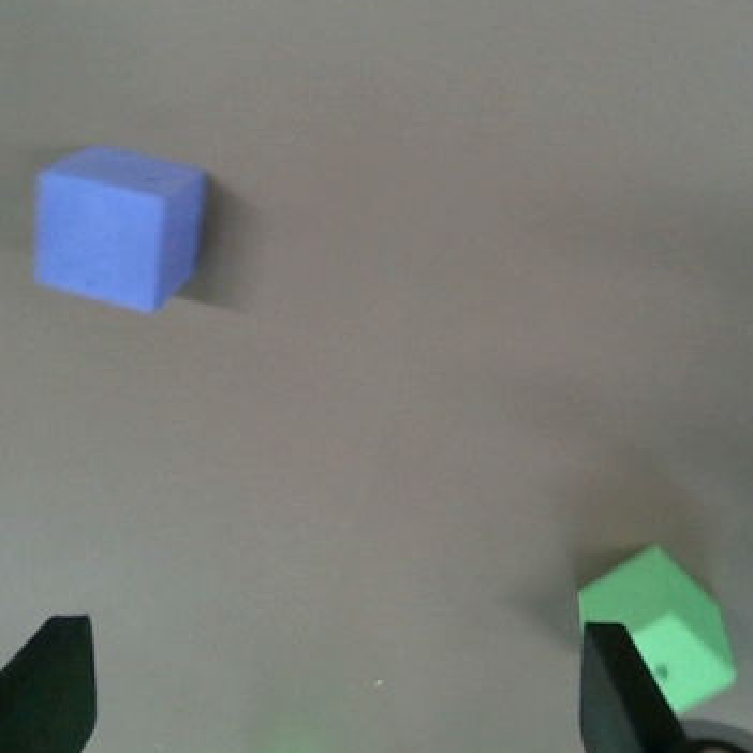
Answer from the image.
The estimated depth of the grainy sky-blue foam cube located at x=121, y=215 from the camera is 40 cm.
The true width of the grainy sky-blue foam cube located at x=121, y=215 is 8 cm.
